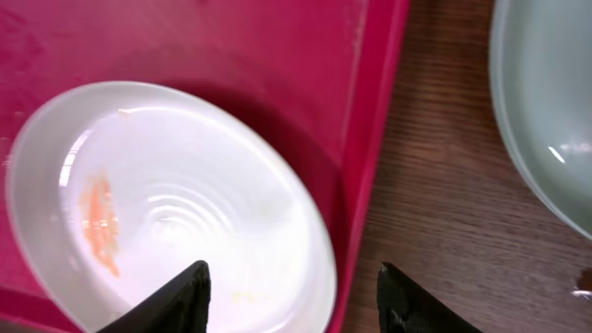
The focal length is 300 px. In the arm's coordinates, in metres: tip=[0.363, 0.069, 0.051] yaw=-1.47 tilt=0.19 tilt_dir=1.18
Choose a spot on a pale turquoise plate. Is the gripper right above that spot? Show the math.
Pale turquoise plate: pixel (546, 102)
Spot straight below the gripper: (313, 199)
Error right in the image ≈ 0.090 m
Error up in the image ≈ 0.049 m
Image right, in the arm's axes = (cos(yaw), sin(yaw)) = (cos(-1.47), sin(-1.47)) = (0.101, -0.995)
Image up, in the arm's axes = (-sin(yaw), cos(yaw)) = (0.995, 0.101)
Move = error right * image right + error up * image up = 0.090 * (0.101, -0.995) + 0.049 * (0.995, 0.101) = (0.058, -0.085) m
Target = tip + move = (0.363, 0.069) + (0.058, -0.085) = (0.421, -0.016) m
Length of the move = sqrt(0.058^2 + (-0.085)^2) = 0.103 m
Lined up (within 0.02 m)? 0.103 >= 0.02, so no
